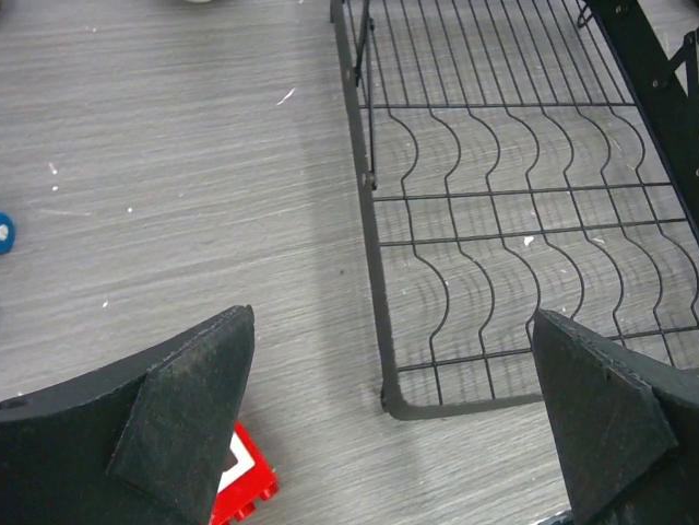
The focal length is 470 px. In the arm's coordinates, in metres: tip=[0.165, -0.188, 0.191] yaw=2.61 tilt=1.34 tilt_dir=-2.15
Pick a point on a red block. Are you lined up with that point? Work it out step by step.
Red block: at (243, 481)
Spot straight below the gripper: (345, 414)
Gap right in the picture: about -0.056 m
Gap up in the picture: about -0.042 m
Picture right, in the arm's axes = (cos(yaw), sin(yaw)) = (cos(2.61), sin(2.61)) = (-0.862, 0.507)
Picture up, in the arm's axes = (-sin(yaw), cos(yaw)) = (-0.507, -0.862)
Move = gap right * picture right + gap up * picture up = -0.056 * (-0.862, 0.507) + (-0.042) * (-0.507, -0.862) = (0.070, 0.008) m
Target = tip + move = (0.165, -0.188) + (0.070, 0.008) = (0.235, -0.180) m
Distance to move = sqrt(0.070^2 + 0.008^2) = 0.070 m
Lined up (within 0.02 m)? 0.070 >= 0.02, so no
